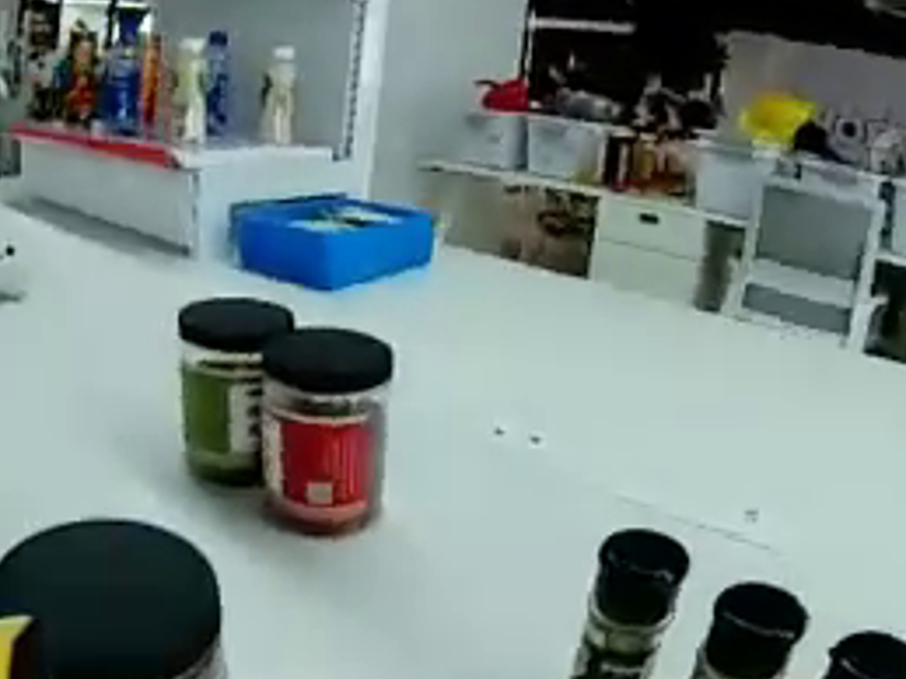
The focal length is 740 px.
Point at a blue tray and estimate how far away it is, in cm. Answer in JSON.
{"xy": [309, 239], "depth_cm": 100.2}
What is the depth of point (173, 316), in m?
0.836
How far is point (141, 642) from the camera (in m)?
0.193
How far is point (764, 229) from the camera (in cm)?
230.7
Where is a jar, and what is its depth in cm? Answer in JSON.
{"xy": [120, 600], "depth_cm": 20.9}
